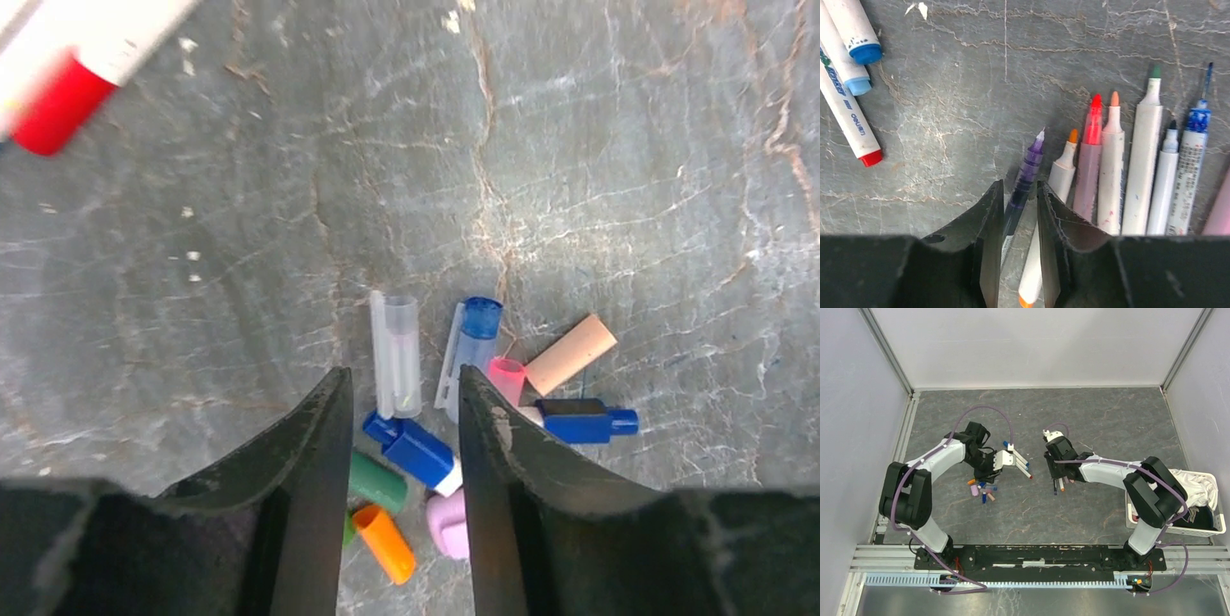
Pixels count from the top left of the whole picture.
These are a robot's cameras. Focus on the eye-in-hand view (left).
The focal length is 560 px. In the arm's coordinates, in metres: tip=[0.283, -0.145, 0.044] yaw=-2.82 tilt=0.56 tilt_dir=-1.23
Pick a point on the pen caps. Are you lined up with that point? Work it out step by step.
Pen caps: at (572, 355)
Going straight down, the gripper lands at: (406, 342)
Gap right in the picture ≈ 0.053 m
Gap up in the picture ≈ -0.007 m
Picture right, in the arm's axes = (cos(yaw), sin(yaw)) = (cos(-2.82), sin(-2.82)) = (-0.949, -0.316)
Picture up, in the arm's axes = (-sin(yaw), cos(yaw)) = (0.316, -0.949)
Move = gap right * picture right + gap up * picture up = 0.053 * (-0.949, -0.316) + (-0.007) * (0.316, -0.949) = (-0.053, -0.010) m
Target = tip + move = (0.283, -0.145) + (-0.053, -0.010) = (0.230, -0.155) m
Length of the move = sqrt((-0.053)^2 + (-0.010)^2) = 0.054 m
Lined up (within 0.02 m)? 0.054 >= 0.02, so no
